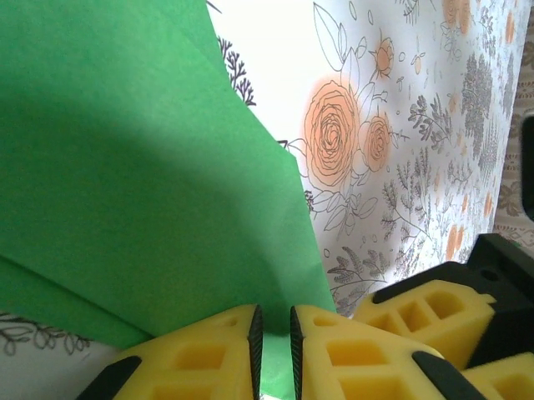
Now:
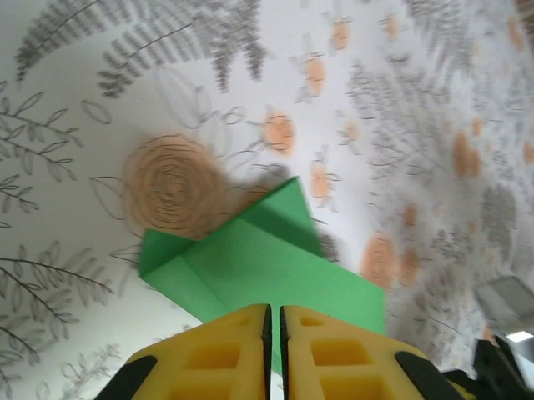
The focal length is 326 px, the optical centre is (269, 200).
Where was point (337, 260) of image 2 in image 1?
[252, 103]
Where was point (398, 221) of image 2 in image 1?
[366, 61]
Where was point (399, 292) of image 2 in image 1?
[364, 180]
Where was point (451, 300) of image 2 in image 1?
[424, 197]
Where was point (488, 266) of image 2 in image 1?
[461, 158]
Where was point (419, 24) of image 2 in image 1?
out of view
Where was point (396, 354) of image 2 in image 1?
on the gripper
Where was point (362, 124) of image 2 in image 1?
out of view
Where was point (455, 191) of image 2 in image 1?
[441, 44]
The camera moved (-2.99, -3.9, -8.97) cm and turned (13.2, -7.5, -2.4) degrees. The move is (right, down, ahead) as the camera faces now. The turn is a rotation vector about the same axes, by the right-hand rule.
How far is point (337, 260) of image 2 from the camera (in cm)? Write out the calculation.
Match in image 1: (252, 103)
Lens distortion: small
Corrected for the turn = (252, 103) rotated by (-13.2, 7.5, 2.4) degrees = (297, 181)
Parallax in y = 181 - 260 = -79 px
Pixels from centre = 181 - 200 = -19 px
Depth = (focal length * move down - pixels from centre * move ahead) / parallax = (326 * (-3.9) - (-19) * (-8.97)) / (-79) = (-1271.4 - 170.43) / (-79) = -1441.83 / (-79) = 18.3 cm
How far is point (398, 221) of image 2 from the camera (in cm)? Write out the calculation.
Match in image 1: (366, 61)
Lens distortion: small
Corrected for the turn = (366, 61) rotated by (-13.2, 7.5, 2.4) degrees = (411, 144)
Parallax in y = 144 - 221 = -77 px
Pixels from centre = 144 - 200 = -56 px
Depth = (focal length * move down - pixels from centre * move ahead) / parallax = (326 * (-3.9) - (-56) * (-8.97)) / (-77) = (-1271.4 - 502.32) / (-77) = -1773.72 / (-77) = 23.0 cm
